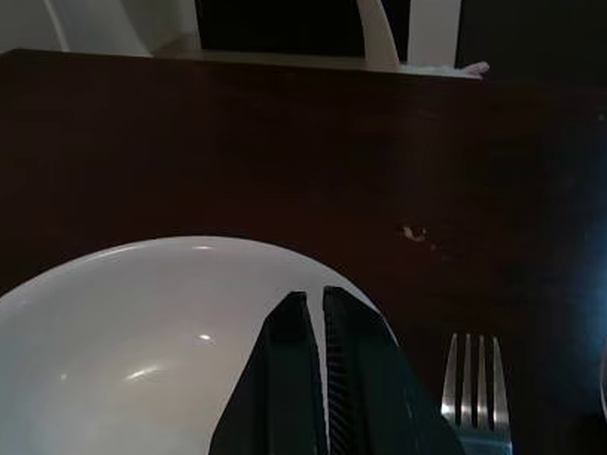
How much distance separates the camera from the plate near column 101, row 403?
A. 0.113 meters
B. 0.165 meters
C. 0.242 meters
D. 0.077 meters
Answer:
C
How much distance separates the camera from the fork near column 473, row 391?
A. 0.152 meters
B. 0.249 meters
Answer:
B
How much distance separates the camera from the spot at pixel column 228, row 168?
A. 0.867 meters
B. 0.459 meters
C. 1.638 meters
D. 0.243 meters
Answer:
B
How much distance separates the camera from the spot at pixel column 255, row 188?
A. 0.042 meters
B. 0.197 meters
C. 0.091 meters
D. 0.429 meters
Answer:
D
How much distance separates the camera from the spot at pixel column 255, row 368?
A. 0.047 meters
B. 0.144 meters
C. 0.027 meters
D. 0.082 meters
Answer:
D
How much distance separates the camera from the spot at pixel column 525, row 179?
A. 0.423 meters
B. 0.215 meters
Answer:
A
